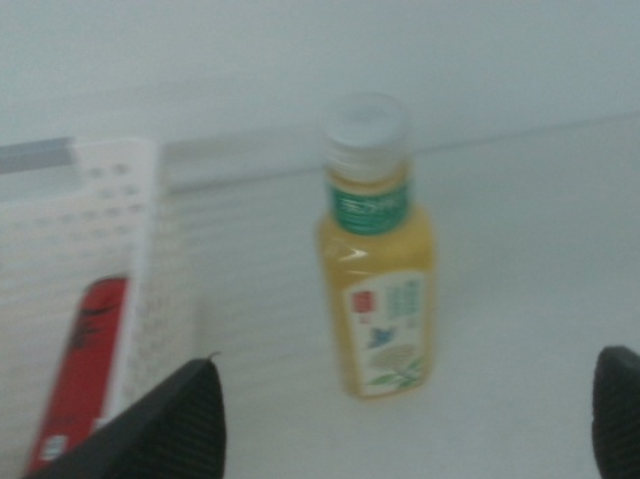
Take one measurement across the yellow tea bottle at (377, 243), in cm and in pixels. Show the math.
Physical size ~ 6.0 cm
Edges: (318, 255), (433, 233)
Apparent size = sqrt((433 - 318)**2 + (255 - 233)**2) = 117 px
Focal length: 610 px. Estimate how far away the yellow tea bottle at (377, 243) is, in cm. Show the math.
Depth = focal length * physical size / apparent size = 610 * 6.0 / 117 = 31.3 cm
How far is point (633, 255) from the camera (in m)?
0.483
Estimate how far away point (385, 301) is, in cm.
31.8
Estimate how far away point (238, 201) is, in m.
0.561
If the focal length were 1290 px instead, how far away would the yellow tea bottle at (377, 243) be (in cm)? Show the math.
Depth = focal length * physical size / apparent size = 1290 * 6.0 / 117 = 66.2 cm
